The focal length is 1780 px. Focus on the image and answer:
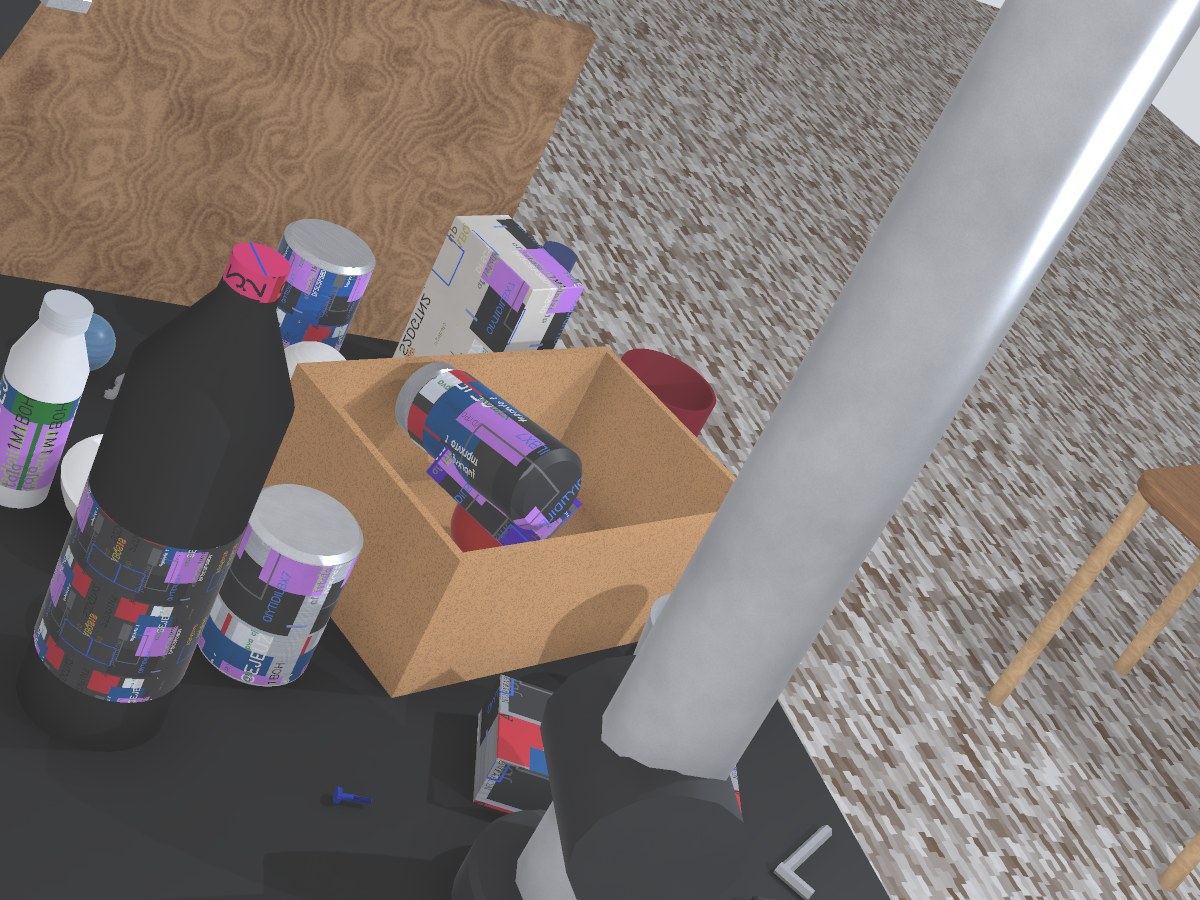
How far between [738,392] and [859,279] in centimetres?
250.4

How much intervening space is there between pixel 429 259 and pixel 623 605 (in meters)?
0.659

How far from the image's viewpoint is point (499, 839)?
1.040 meters

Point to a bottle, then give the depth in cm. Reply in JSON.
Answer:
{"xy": [41, 397], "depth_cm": 109.8}

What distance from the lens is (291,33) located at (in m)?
1.606

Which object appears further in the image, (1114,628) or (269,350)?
(1114,628)

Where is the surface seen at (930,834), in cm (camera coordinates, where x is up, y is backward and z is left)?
(-53.4, -247.1, -45.9)

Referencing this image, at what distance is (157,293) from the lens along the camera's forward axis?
5.681 ft

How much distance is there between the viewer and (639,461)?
4.544 feet

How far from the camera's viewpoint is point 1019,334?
418.7cm

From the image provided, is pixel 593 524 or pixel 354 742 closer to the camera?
pixel 354 742

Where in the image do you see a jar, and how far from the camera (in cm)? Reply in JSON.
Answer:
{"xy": [490, 444], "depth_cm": 118.7}

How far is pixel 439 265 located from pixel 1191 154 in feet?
18.215

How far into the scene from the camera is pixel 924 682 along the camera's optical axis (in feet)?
9.122

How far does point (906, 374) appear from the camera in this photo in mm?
803

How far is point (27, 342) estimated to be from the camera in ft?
3.583

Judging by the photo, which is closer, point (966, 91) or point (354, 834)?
point (966, 91)

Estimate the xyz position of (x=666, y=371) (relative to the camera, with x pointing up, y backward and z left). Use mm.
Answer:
(65, -1467, -55)

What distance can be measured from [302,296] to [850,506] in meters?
0.637
